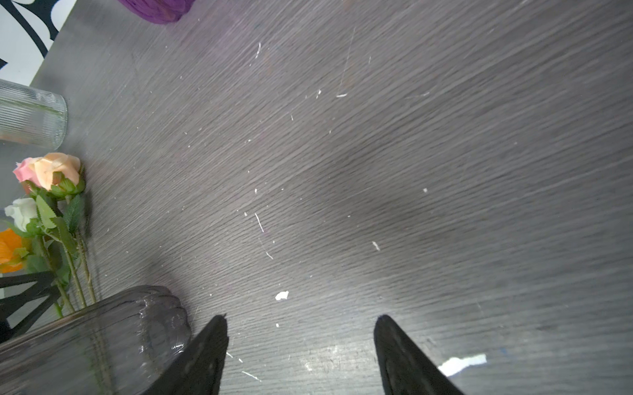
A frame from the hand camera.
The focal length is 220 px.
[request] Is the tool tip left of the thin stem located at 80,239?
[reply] nope
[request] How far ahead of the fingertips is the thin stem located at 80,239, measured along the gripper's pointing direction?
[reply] Looking down the gripper's axis, the fingertips are behind the thin stem located at 80,239 by 19.6 cm.
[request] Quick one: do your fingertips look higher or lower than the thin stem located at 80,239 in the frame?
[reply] In the frame, the fingertips appear lower than the thin stem located at 80,239.
